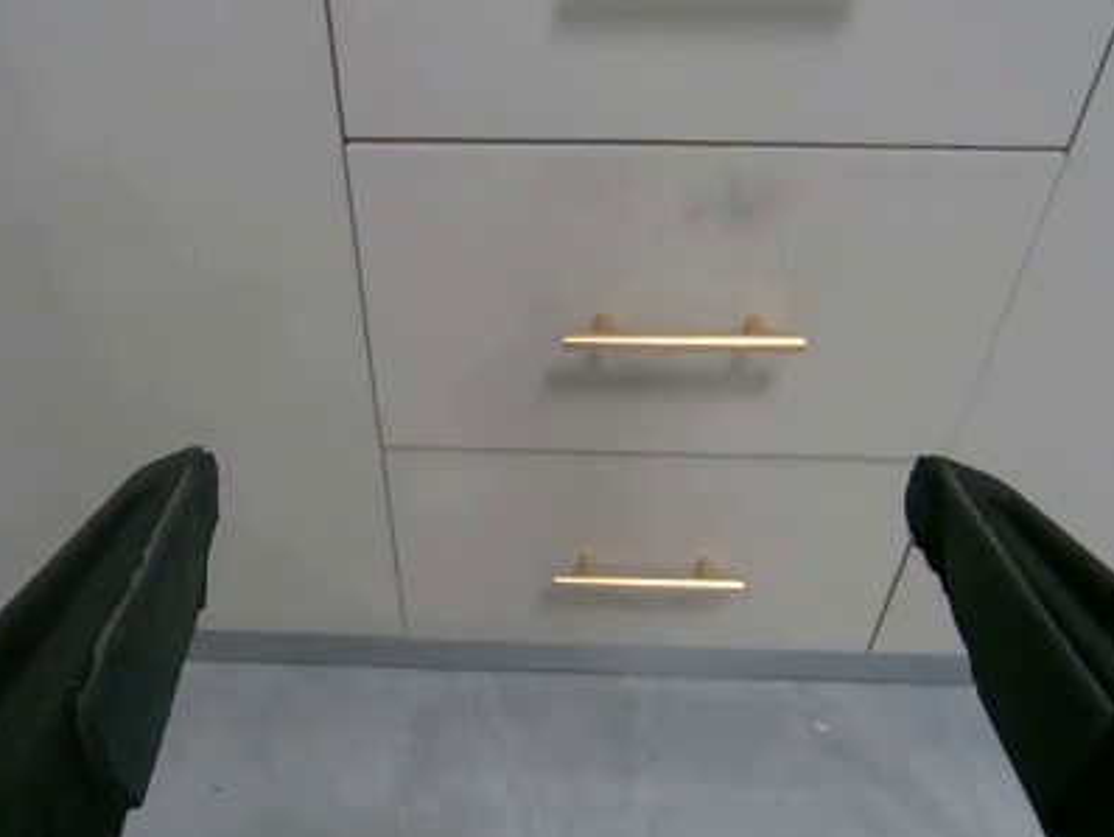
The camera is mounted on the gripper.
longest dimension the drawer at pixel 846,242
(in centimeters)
36.8

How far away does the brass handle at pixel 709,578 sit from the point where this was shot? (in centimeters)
68.1

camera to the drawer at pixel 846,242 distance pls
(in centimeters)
50.1

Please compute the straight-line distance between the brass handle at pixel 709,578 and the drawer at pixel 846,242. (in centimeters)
27.1

